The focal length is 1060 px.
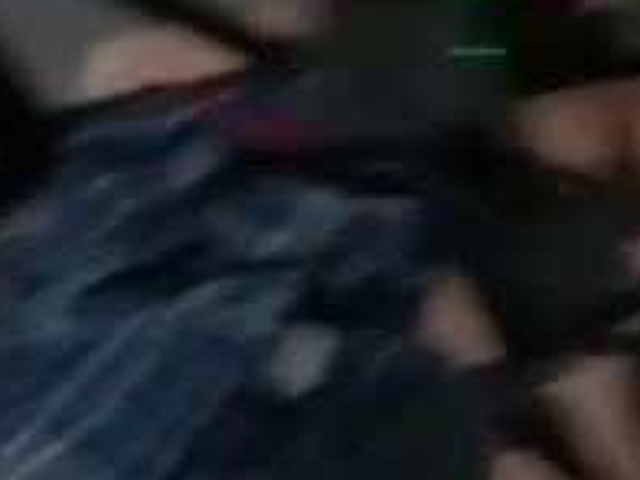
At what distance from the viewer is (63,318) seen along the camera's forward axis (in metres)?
0.518

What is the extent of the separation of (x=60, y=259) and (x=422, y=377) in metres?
0.188

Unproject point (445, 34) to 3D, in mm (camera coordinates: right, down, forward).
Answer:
(39, -64, 329)

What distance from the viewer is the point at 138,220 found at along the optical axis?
549 millimetres

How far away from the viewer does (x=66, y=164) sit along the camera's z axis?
586 mm

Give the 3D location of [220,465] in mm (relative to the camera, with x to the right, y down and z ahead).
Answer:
(-38, 92, 452)

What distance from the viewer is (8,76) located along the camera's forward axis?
2.380 ft

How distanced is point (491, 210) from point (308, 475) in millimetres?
163

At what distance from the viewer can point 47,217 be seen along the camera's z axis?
0.590 m

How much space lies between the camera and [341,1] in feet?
1.116

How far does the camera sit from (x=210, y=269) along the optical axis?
0.525 metres

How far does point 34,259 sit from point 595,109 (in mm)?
341

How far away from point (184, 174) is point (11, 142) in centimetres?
23.7

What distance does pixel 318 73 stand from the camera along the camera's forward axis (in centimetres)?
33.7

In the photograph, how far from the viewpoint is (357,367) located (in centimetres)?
49.7

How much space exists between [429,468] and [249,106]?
0.502 m

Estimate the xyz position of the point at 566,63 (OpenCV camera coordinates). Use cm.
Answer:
(16.4, -11.8, 69.2)

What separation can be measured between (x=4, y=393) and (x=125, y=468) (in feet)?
0.277
